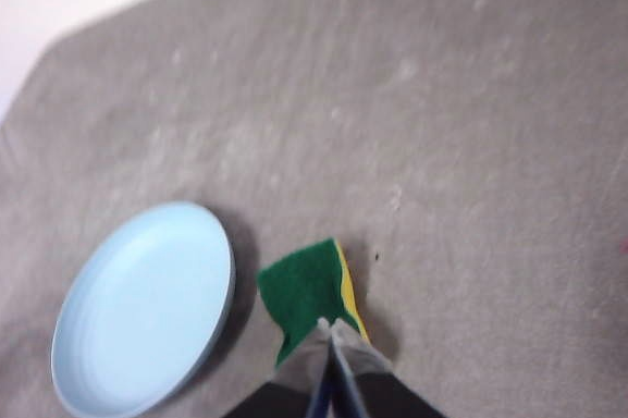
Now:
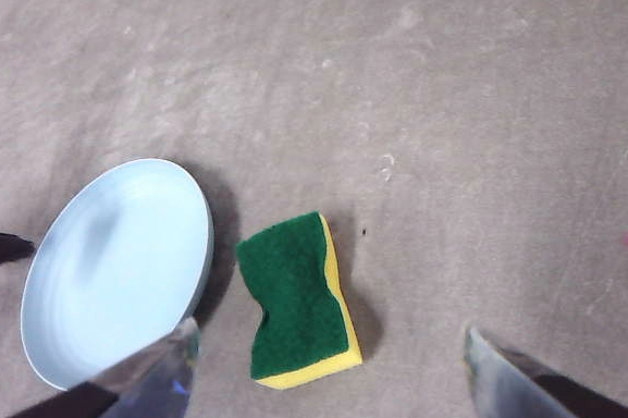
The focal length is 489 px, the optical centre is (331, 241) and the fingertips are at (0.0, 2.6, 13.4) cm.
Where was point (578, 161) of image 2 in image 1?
[572, 180]
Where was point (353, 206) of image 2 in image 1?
[365, 234]
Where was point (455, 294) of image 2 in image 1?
[466, 308]
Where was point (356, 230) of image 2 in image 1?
[369, 256]
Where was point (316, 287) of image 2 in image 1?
[333, 307]
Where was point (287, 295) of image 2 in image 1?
[306, 316]
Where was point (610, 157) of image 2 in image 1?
[600, 174]
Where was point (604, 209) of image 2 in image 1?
[600, 221]
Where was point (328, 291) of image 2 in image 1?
[345, 309]
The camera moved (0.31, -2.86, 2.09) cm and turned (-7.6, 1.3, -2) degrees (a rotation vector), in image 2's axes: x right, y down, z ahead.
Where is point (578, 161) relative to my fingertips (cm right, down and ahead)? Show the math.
In image 1: (572, 180)
Lens distortion: small
Corrected for the turn = (572, 180) rotated by (7.6, -1.3, 2) degrees = (567, 122)
Disparity in y = 122 − 161 = -39 px
Pixels from centre = 122 − 241 = -119 px
Depth = (focal length × move down − pixels from centre × move ahead) ÷ disparity = (489 × (-2.86) − (-119) × 2.09) ÷ (-39) = (-1398.54 − (-248.71)) ÷ (-39) = -1149.83 ÷ (-39) = 29.5 cm
Right of the camera ≈ 14.7 cm
Down from the camera ≈ -4.8 cm
Offset = (right, down, depth) − fingertips = (14.7, -4.8, 29.5) − (0.0, 2.6, 13.4) = (14.7, -7.4, 16.1) cm
Between the fingers? no
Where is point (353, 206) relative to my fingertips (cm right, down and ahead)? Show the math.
In image 1: (365, 234)
Lens distortion: small
Corrected for the turn = (365, 234) rotated by (7.6, -1.3, 2) degrees = (356, 170)
Disparity in y = 170 − 206 = -36 px
Pixels from centre = 170 − 241 = -71 px
Depth = (focal length × move down − pixels from centre × move ahead) ÷ disparity = (489 × (-2.86) − (-71) × 2.09) ÷ (-36) = (-1398.54 − (-148.39)) ÷ (-36) = -1250.15 ÷ (-36) = 34.7 cm
Right of the camera = (x − centre x) × depth ÷ focal length = (353 − 331) × 34.7 ÷ 489 = 1.6 cm
Down from the camera = (y − centre y) × depth ÷ focal length = (206 − 241) × 34.7 ÷ 489 = -2.5 cm
Offset = (right, down, depth) − fingertips = (1.6, -2.5, 34.7) − (0.0, 2.6, 13.4) = (1.6, -5.1, 21.3) cm
Between the fingers? no
